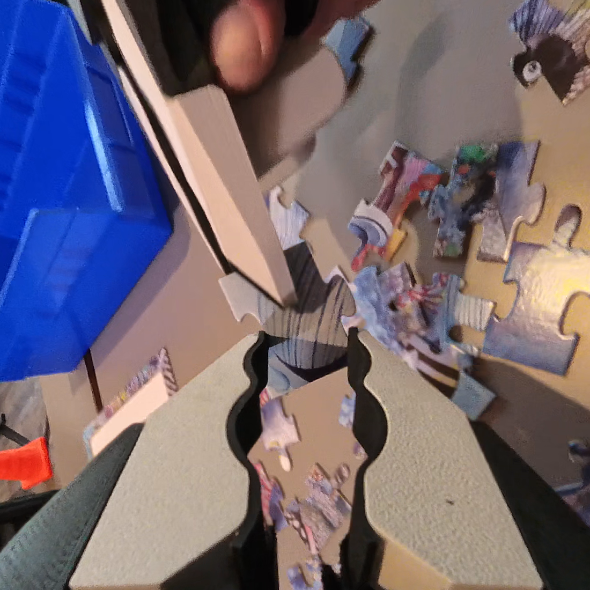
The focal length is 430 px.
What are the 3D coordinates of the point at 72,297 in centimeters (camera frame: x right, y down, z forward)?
(-19.2, 0.8, 38.8)

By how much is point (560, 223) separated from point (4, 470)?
11.142 feet

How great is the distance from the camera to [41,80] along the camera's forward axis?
1.459 ft

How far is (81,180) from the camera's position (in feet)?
1.686

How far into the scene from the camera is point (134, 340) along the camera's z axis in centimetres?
41.2

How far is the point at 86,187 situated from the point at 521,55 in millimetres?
440

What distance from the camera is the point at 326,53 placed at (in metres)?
0.151

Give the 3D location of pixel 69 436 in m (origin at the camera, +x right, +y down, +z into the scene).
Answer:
(-0.278, 0.180, 0.520)

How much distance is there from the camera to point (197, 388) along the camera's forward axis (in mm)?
103

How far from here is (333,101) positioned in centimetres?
15.1

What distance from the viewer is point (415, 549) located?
2.35 inches

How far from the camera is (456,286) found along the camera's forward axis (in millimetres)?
196

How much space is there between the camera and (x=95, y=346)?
47.4 centimetres

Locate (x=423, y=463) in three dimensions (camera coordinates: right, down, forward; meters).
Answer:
(0.025, 0.033, 0.077)
